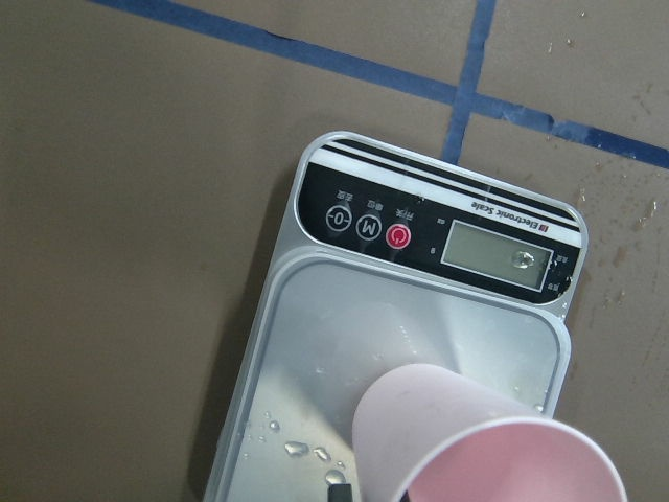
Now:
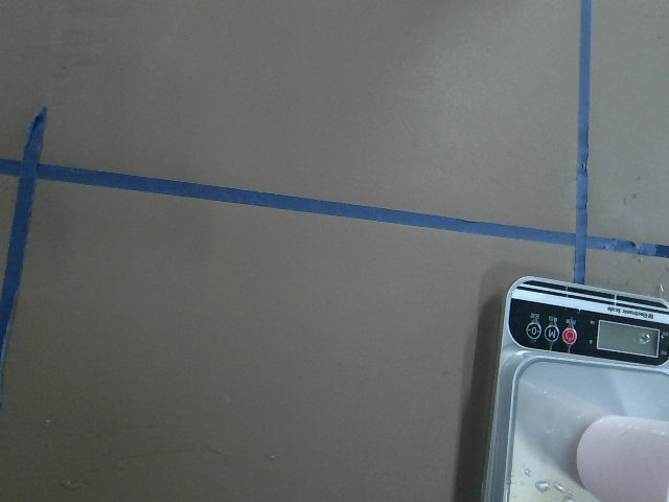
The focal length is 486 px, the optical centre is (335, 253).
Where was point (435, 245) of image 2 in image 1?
[212, 64]
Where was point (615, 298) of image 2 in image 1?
[487, 190]
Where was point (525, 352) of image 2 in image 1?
[312, 249]
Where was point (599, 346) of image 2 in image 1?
[445, 260]
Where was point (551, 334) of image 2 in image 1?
[367, 228]
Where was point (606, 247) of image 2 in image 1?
[505, 116]
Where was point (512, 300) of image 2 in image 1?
[310, 165]
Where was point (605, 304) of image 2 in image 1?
[470, 197]
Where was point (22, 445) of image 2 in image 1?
out of view
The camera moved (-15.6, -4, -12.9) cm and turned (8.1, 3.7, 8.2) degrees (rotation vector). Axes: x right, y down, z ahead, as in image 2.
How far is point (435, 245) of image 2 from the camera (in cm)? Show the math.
Same point in image 1: (212, 64)
Lens distortion: small
Without the rotation = (212, 64) rotated by (-8.1, -3.7, -8.2) degrees = (163, 157)
Shift in x = 163 - 435 = -272 px
Pixels from centre = 163 - 335 = -172 px
Depth = (focal length · move right - pixels from centre · move ahead) / shift = (486 · (-15.6) - (-172) · (-12.9)) / (-272) = (-7581.6 - 2218.8) / (-272) = -9800.4 / (-272) = 36.0 cm
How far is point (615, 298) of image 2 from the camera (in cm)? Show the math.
Same point in image 1: (487, 190)
Lens distortion: small
Without the rotation = (487, 190) rotated by (-8.1, -3.7, -8.2) degrees = (446, 241)
Shift in x = 446 - 615 = -169 px
Pixels from centre = 446 - 335 = 111 px
Depth = (focal length · move right - pixels from centre · move ahead) / shift = (486 · (-15.6) - 111 · (-12.9)) / (-169) = (-7581.6 - (-1431.9)) / (-169) = -6149.7 / (-169) = 36.4 cm
